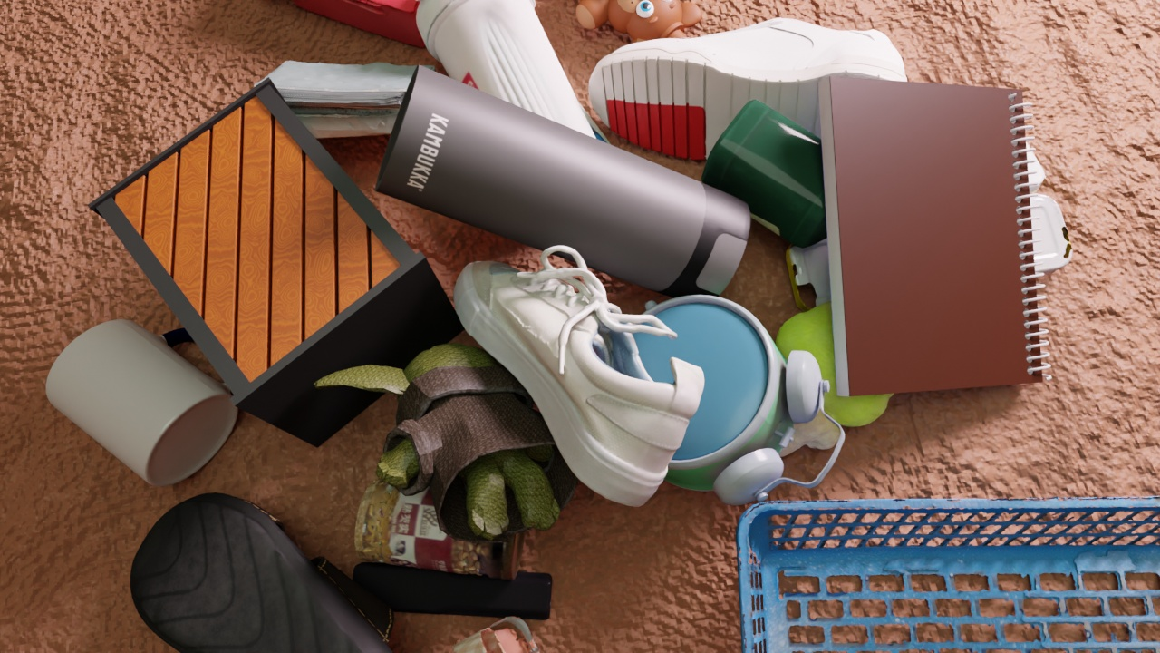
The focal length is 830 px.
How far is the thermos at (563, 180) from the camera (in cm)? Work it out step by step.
Edge pixels: (393, 125), (742, 257)
Physical size parallel to the image plane ≈ 24.9 cm
Apparent size = √((742 − 393)² + (257 − 125)²) = 373 px
Distance from the camera = focal length × physical size ÷ apparent size = 830 × 24.9 ÷ 373 = 55.4 cm
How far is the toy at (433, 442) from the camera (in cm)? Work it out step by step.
Edge pixels: (424, 350), (547, 529)
Physical size parallel to the image plane ≈ 13.9 cm
Apparent size = √((547 − 424)² + (529 − 350)²) = 217 px
Distance from the camera = focal length × physical size ÷ apparent size = 830 × 13.9 ÷ 217 = 53.2 cm
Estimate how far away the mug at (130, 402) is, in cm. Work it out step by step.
Edge pixels: (71, 342), (213, 457)
Physical size parallel to the image plane ≈ 13.1 cm
Apparent size = √((213 − 71)² + (457 − 342)²) = 183 px
Distance from the camera = focal length × physical size ÷ apparent size = 830 × 13.1 ÷ 183 = 59.4 cm
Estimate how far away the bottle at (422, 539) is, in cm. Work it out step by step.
Edge pixels: (356, 519), (522, 543)
Physical size parallel to the image plane ≈ 11.3 cm
Apparent size = √((522 − 356)² + (543 − 519)²) = 168 px
Distance from the camera = focal length × physical size ÷ apparent size = 830 × 11.3 ÷ 168 = 55.8 cm
